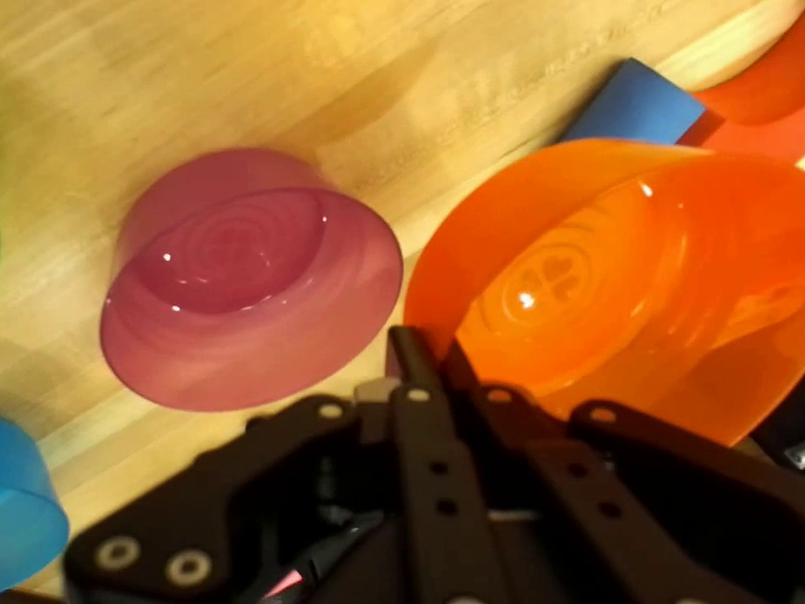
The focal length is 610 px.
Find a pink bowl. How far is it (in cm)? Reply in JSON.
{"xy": [259, 279], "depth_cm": 28.3}
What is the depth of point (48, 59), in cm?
19.0
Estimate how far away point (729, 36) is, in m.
0.280
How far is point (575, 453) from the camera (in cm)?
10.0
